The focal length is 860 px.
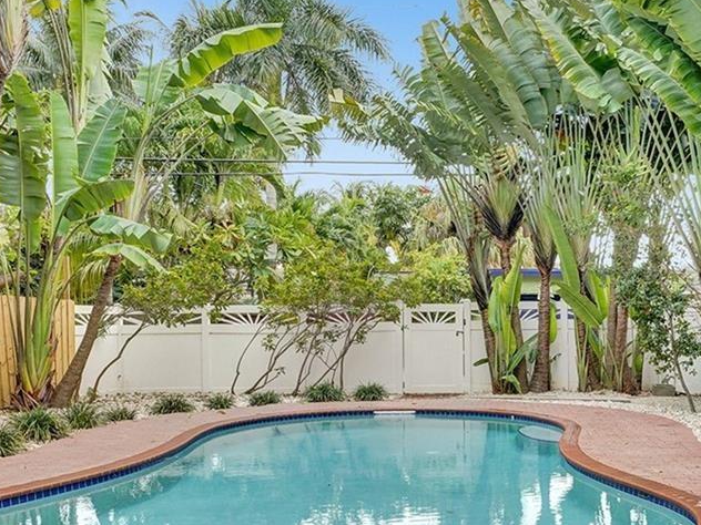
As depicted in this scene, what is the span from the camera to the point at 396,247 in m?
26.0

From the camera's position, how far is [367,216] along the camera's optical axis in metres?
26.2

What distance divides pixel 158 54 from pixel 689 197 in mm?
24545

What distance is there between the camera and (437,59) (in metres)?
15.7

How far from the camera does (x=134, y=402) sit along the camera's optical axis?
1732 centimetres

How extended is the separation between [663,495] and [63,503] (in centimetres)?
570

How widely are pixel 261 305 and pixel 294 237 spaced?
1.54 meters

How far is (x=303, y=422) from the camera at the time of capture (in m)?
14.6

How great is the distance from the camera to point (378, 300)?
17.0 metres

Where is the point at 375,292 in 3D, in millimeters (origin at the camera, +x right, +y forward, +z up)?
(539, 16790, -627)

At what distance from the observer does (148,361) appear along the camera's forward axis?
1890 cm

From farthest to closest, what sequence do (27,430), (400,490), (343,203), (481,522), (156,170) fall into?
(343,203)
(156,170)
(27,430)
(400,490)
(481,522)

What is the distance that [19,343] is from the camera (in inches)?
543

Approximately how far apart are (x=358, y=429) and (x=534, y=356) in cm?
506

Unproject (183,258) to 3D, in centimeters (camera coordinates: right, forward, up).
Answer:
(-342, 1941, -1)

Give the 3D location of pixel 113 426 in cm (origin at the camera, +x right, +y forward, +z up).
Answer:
(-341, 1334, -249)

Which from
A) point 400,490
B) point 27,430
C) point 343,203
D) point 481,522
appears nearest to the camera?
point 481,522

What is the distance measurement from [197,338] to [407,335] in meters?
4.34

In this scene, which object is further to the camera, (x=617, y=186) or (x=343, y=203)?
(x=343, y=203)

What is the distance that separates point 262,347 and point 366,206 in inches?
374

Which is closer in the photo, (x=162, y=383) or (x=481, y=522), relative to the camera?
(x=481, y=522)

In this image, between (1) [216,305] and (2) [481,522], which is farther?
(1) [216,305]

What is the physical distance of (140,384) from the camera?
19009 mm
